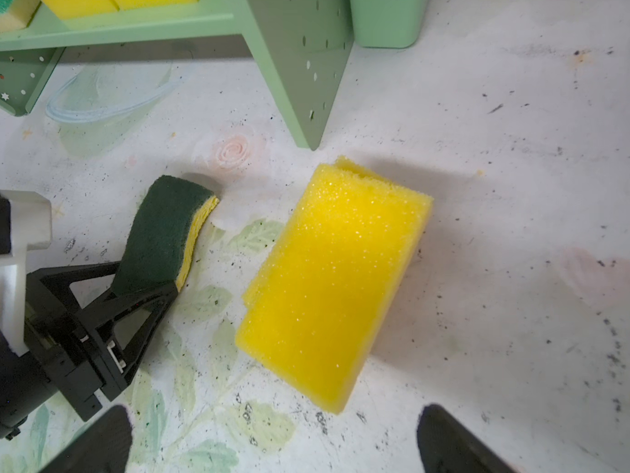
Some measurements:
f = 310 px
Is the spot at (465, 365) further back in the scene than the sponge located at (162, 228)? nope
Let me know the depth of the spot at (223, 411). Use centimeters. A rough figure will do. 22 centimetres
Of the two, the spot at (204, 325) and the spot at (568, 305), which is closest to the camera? the spot at (568, 305)
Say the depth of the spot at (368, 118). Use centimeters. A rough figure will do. 28 centimetres
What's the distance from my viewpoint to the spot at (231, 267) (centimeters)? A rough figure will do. 26 centimetres
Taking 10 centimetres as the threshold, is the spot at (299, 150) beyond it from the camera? yep
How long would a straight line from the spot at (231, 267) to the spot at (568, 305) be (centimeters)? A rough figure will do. 23 centimetres
